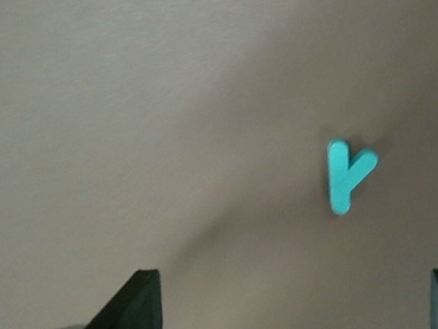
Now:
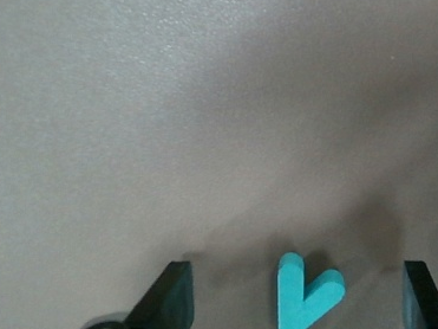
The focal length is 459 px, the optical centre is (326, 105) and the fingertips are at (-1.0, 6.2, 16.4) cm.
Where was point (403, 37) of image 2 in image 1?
out of view
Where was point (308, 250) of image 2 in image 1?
[349, 134]
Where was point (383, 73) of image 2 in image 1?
[394, 3]
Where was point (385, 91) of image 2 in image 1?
[397, 16]
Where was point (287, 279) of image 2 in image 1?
[335, 156]
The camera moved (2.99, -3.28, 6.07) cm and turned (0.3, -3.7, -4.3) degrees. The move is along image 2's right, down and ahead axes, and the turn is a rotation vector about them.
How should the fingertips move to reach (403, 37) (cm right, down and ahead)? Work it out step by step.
Match in image 1: out of view, so can't triangulate
Estimated depth ≈ 14.4 cm
Right of the camera = (x - centre x) * depth / focal length = (403 - 326) * 14.4 / 459 = 2.4 cm
Down from the camera = (y - centre y) * depth / focal length = (37 - 105) * 14.4 / 459 = -2.1 cm
From the fingertips = (right, down, depth) - fingertips = (2.4, -2.1, 14.4) - (-1.0, 6.2, 16.4) = (3.4, -8.3, -2.0) cm
Between the fingers? no
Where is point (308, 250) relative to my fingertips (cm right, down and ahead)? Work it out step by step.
Match in image 1: (349, 134)
Lens distortion: small
With the camera's turn undone = (349, 134) rotated by (-0.3, 3.7, 4.3) degrees = (376, 139)
Disparity in y = 139 - 250 = -111 px
Pixels from centre = 139 - 105 = 34 px
Depth = (focal length * move down - pixels from centre * move ahead) / disparity = (459 * (-3.28) - 34 * 6.07) / (-111) = (-1505.52 - 206.38) / (-111) = -1711.9 / (-111) = 15.4 cm
Right of the camera = (x - centre x) * depth / focal length = (308 - 326) * 15.4 / 459 = -0.6 cm
Down from the camera = (y - centre y) * depth / focal length = (250 - 105) * 15.4 / 459 = 4.9 cm
From the fingertips = (right, down, depth) - fingertips = (-0.6, 4.9, 15.4) - (-1.0, 6.2, 16.4) = (0.4, -1.3, -1.0) cm
Between the fingers? maybe
